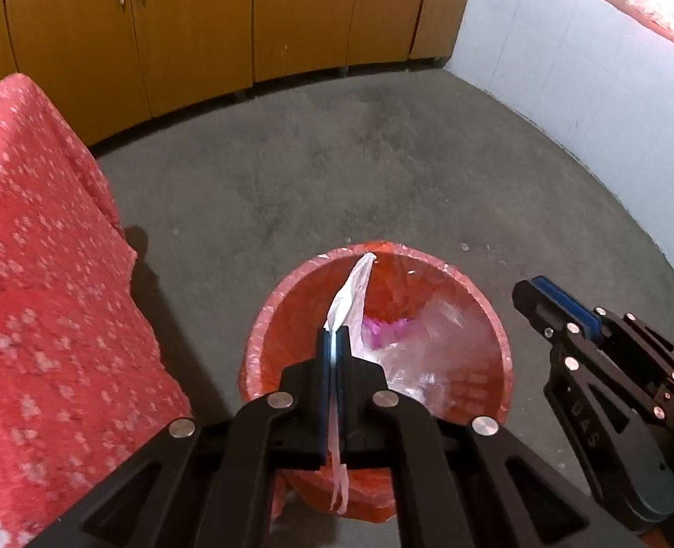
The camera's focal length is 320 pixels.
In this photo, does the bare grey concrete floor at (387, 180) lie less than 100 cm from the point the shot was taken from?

yes

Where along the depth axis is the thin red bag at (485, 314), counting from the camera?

33.5 cm

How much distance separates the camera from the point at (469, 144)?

102.0 cm

